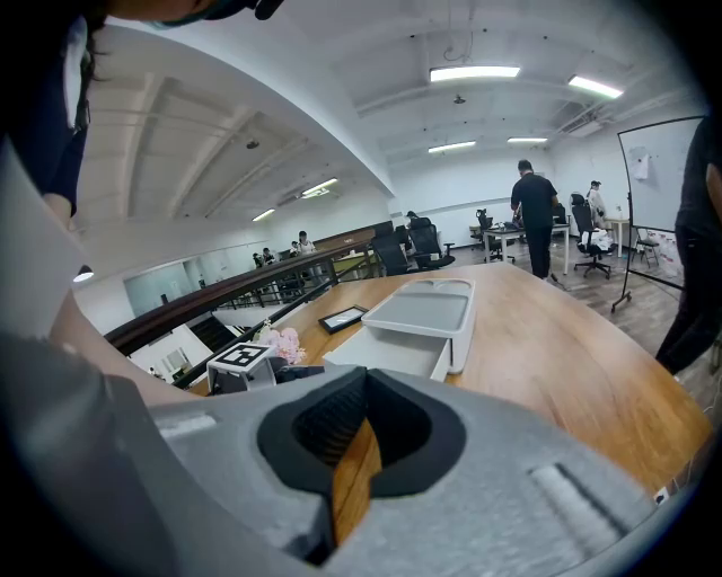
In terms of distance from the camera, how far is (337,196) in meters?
5.37

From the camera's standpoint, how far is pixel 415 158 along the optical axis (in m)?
4.46

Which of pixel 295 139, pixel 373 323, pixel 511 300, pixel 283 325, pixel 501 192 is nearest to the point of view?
pixel 373 323

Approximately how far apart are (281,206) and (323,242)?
2.05m

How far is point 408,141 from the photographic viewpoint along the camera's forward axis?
12.457 feet

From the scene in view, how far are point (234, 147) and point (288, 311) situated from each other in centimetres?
391.5

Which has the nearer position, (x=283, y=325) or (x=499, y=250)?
(x=283, y=325)

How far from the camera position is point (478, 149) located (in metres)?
3.65

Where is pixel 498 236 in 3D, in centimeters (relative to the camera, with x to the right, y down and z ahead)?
(195.4, -68.2, 207.1)

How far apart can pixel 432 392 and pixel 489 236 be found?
11.588ft

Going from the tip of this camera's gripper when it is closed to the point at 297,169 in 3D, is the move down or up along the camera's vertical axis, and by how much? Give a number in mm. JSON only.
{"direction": "up", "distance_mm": 3164}

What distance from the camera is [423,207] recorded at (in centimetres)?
488.5

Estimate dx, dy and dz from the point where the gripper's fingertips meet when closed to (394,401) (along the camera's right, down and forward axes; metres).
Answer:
(0.022, 0.007, -0.032)

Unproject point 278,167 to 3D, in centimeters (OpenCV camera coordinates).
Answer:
(-221.4, -296.4, 360.4)

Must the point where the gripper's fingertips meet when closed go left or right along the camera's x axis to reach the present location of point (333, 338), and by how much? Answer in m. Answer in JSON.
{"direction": "left", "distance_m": 0.081}

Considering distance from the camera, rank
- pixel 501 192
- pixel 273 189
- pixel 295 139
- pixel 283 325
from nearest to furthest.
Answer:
pixel 283 325, pixel 295 139, pixel 501 192, pixel 273 189

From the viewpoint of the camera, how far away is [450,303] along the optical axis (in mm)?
329

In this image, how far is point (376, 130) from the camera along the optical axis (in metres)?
3.19

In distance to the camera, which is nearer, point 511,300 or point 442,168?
point 511,300

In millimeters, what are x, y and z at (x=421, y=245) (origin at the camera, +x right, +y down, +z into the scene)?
(981, -648, 2815)

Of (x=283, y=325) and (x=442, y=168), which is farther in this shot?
(x=442, y=168)

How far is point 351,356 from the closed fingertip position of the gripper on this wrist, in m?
0.22

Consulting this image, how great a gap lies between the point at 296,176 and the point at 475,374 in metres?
5.67

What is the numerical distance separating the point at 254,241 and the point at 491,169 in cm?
825.8

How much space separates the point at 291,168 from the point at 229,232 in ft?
11.36

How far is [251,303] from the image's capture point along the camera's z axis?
3.75 metres

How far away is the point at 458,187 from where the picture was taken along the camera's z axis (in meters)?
4.33
